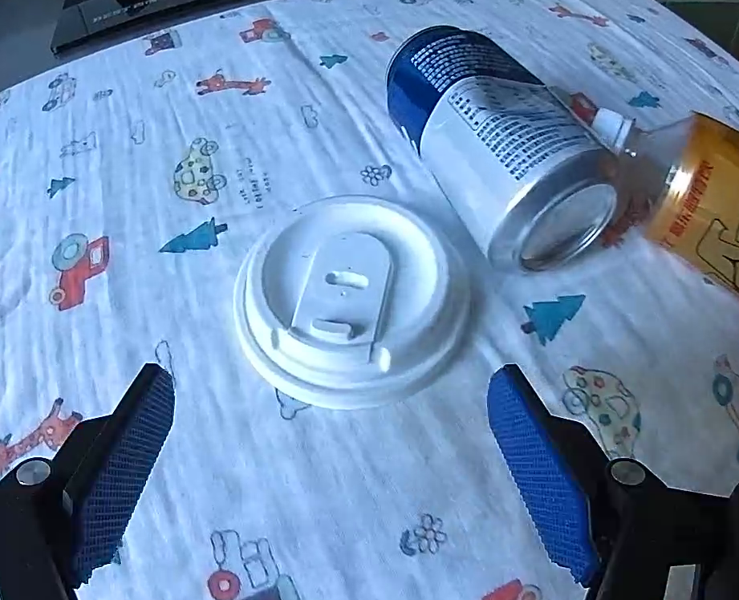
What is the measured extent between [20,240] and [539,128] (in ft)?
0.836

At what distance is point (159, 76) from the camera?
0.948 ft

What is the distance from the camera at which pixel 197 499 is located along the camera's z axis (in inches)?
6.07

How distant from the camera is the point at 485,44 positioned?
0.193 m

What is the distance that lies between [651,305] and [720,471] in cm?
7.9

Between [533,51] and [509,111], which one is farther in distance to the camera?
[533,51]

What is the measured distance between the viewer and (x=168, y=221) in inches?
8.64

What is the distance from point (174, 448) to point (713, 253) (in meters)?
0.224

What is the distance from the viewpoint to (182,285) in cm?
20.1

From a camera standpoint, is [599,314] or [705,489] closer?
[705,489]

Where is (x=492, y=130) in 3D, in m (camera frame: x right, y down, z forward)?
(0.044, -0.058, 0.163)

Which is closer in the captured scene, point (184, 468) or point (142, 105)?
point (184, 468)

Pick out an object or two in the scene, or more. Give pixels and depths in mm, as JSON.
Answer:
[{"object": "lid", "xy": [351, 302], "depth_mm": 176}]

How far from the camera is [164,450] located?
0.534 feet

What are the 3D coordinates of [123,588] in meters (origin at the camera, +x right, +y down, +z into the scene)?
(-0.081, 0.103, 0.135)

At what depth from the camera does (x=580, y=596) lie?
13.3cm

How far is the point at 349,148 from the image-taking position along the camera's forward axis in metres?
0.243

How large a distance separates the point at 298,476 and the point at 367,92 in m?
0.211
